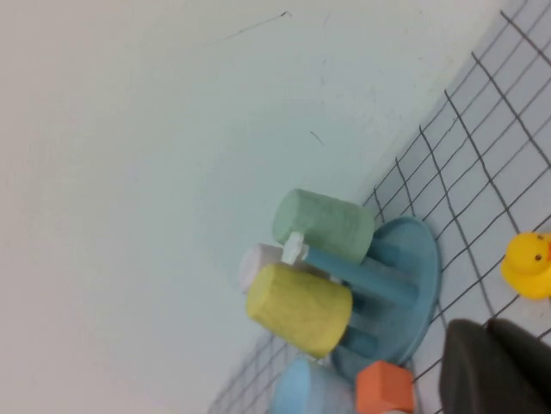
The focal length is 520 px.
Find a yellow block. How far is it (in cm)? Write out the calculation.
Position in the image: (305, 308)
Edge pixels: (252, 283), (345, 329)
Span in the image = sqrt((345 - 252)^2 + (329 - 283)^2) = 104 px
Real span: about 8.9 cm
Distance = focal length * real span / span in the image = 520 * 8.9 / 104 = 44.5 cm
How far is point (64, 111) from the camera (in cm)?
55.7
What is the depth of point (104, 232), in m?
0.647
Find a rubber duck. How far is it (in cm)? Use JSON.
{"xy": [527, 262], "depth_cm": 32.6}
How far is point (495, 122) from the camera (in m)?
0.456
